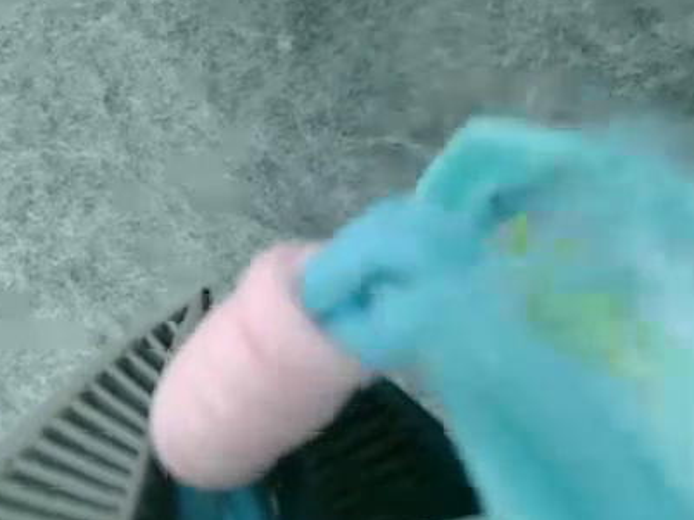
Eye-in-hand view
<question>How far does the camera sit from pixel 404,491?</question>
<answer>Looks like 0.085m.</answer>
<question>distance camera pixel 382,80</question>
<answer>0.221m or so.</answer>
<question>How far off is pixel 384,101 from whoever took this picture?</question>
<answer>Roughly 0.222m.</answer>
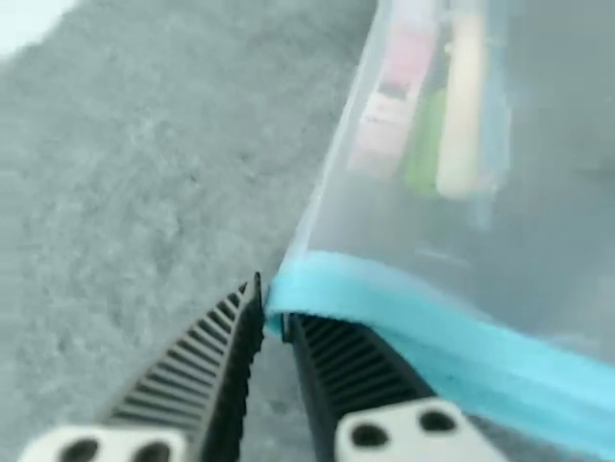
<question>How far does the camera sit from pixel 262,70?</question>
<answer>Looks like 0.234m.</answer>
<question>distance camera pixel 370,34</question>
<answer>0.218m or so.</answer>
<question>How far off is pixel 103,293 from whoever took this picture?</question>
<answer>Roughly 0.207m.</answer>
